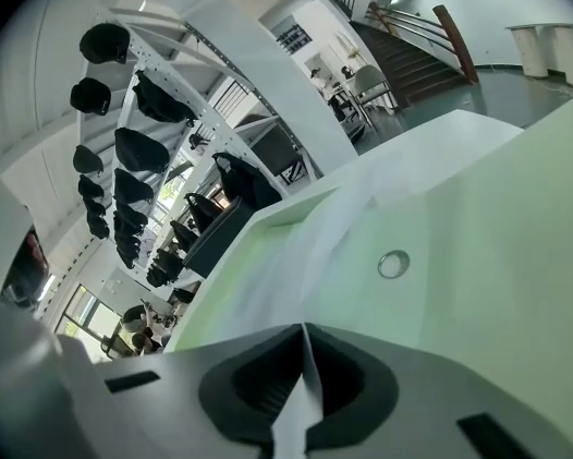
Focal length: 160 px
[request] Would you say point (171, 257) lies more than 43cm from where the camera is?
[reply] Yes.
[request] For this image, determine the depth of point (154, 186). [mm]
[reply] 1351mm.
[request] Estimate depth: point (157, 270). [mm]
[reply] 1277mm.
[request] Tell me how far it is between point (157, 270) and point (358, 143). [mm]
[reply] 2687mm.
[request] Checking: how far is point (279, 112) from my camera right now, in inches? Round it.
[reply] 29in.
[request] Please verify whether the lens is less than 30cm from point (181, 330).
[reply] Yes.
